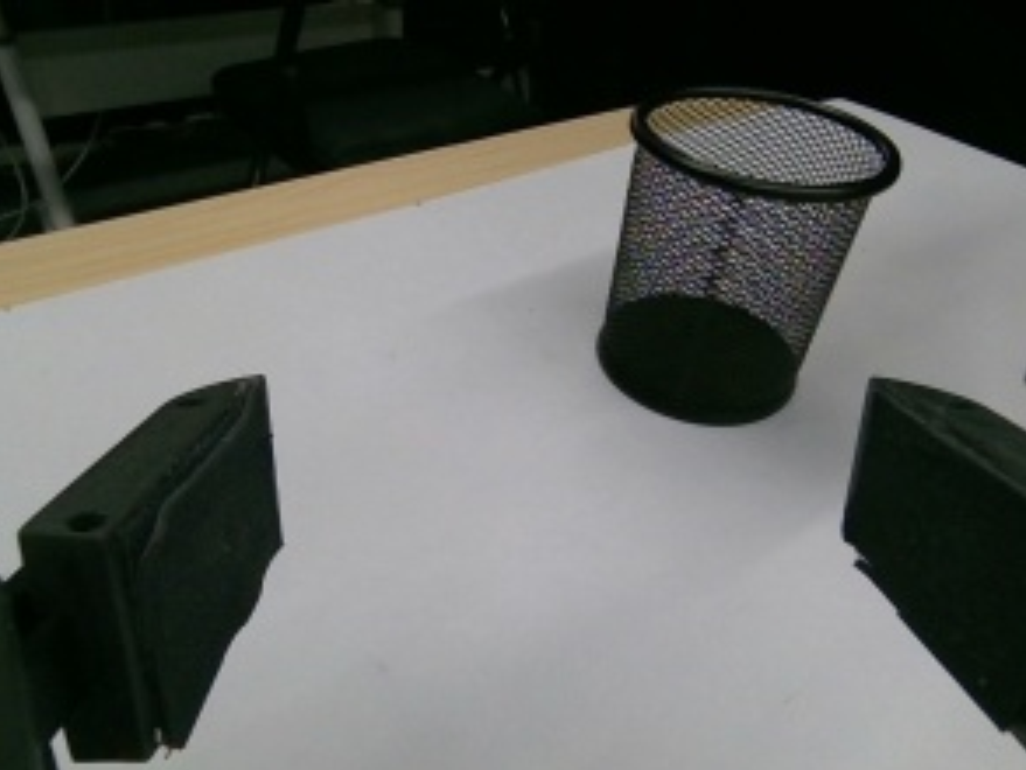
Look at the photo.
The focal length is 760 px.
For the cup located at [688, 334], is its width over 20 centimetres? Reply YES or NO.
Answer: NO.
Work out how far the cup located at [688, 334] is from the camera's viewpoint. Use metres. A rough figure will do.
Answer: Roughly 0.27 metres.
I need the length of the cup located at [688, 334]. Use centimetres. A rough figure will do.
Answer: Roughly 13 centimetres.
